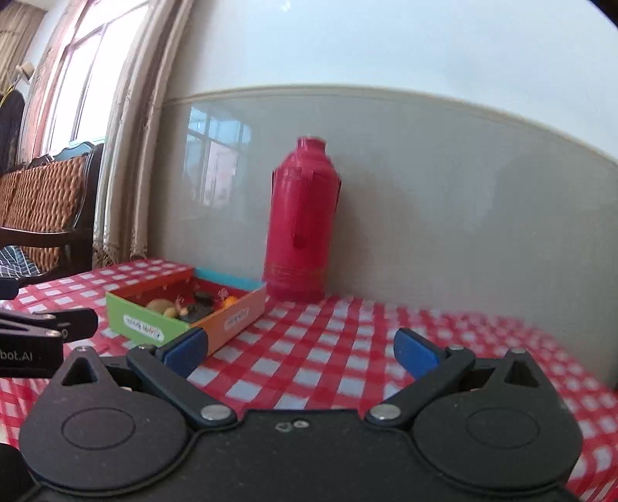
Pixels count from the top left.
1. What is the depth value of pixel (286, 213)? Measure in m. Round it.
0.57
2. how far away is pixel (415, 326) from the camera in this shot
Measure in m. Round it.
0.53
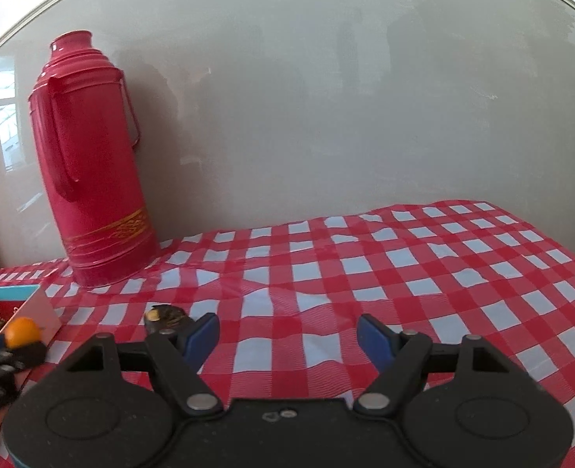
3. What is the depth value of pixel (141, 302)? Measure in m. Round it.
0.29
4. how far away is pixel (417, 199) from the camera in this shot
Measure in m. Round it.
0.46
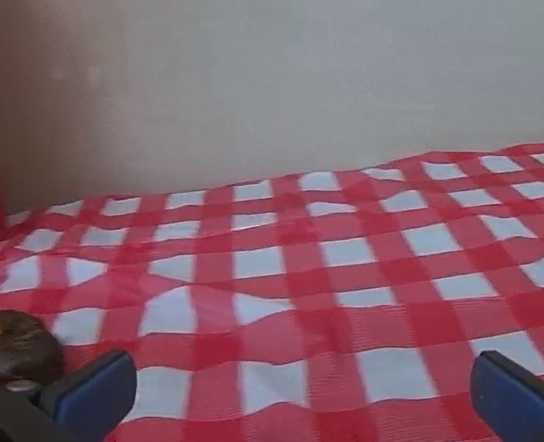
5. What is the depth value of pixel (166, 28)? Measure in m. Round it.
0.44
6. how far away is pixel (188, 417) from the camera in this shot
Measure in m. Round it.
0.22
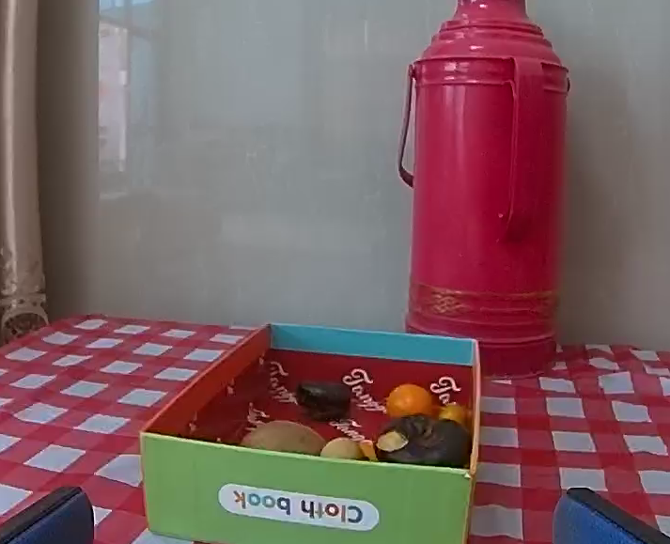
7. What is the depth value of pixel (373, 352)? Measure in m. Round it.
0.53
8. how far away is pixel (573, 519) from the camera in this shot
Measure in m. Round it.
0.12
